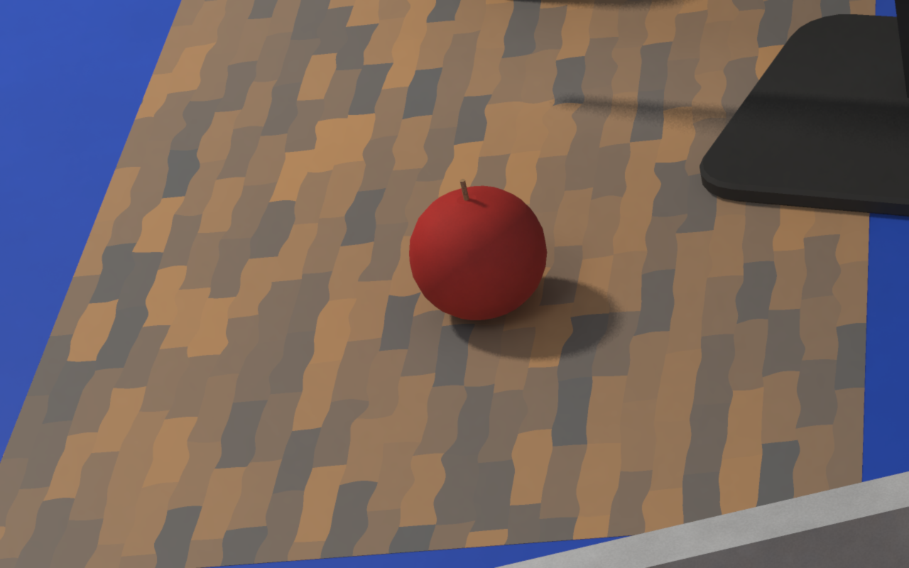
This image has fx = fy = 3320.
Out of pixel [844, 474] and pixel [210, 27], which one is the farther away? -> pixel [210, 27]
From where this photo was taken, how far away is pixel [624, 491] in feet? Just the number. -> 4.6
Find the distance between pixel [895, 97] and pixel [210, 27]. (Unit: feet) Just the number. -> 1.4
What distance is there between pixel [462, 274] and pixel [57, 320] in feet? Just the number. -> 0.7
